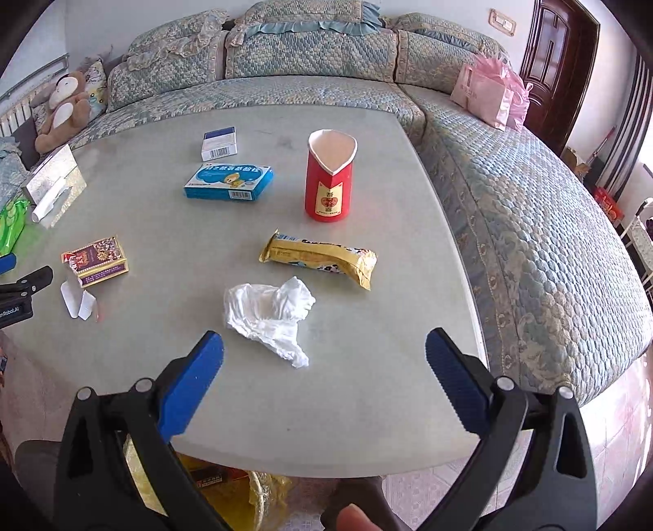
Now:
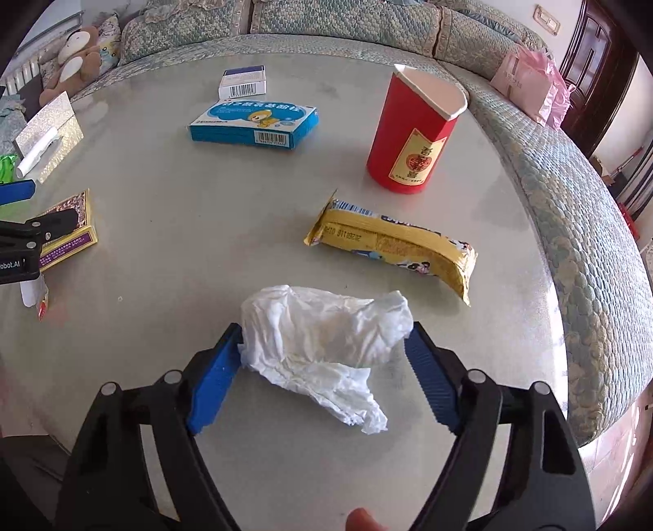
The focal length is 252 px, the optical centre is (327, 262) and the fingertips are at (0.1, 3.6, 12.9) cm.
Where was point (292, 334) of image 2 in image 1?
[248, 305]
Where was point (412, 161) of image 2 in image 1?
[324, 202]
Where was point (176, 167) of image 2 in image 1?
[178, 218]
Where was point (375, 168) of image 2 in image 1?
[308, 208]
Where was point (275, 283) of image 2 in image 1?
[241, 283]
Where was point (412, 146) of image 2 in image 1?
[321, 193]
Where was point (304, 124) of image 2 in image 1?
[261, 182]
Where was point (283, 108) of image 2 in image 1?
[247, 170]
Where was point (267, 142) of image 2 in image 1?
[237, 197]
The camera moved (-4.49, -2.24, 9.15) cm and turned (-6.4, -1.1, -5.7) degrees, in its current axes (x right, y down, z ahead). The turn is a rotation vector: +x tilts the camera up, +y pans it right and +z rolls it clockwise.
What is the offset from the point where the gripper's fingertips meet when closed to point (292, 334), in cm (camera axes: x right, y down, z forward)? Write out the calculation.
Match in image 1: (248, 305)
Lens distortion: small
Without the rotation = (248, 305) rotated by (6.4, 1.1, 5.7) degrees = (252, 269)
Disparity in y = 269 − 334 = -65 px
Pixels from centre = 269 − 262 = 7 px
Depth = (focal length × move down − pixels from centre × move ahead) ÷ disparity = (252 × (-2.24) − 7 × 9.15) ÷ (-65) = (-564.48 − 64.05) ÷ (-65) = -628.53 ÷ (-65) = 9.7 cm
Right of the camera ≈ -1.4 cm
Down from the camera ≈ 2.9 cm
Offset = (right, down, depth) − fingertips = (-1.4, 2.9, 9.7) − (0.1, 3.6, 12.9) = (-1.5, -0.7, -3.2) cm
Would the fingertips close on that exact spot? maybe
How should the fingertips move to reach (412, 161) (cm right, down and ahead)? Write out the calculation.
Match in image 1: (324, 202)
Lens distortion: too large to triangulate
Estimated depth ≈ 14.7 cm
Right of the camera ≈ 5.5 cm
Down from the camera ≈ -6.5 cm
Offset = (right, down, depth) − fingertips = (5.5, -6.5, 14.7) − (0.1, 3.6, 12.9) = (5.4, -10.1, 1.8) cm
Would the fingertips close on that exact spot? no
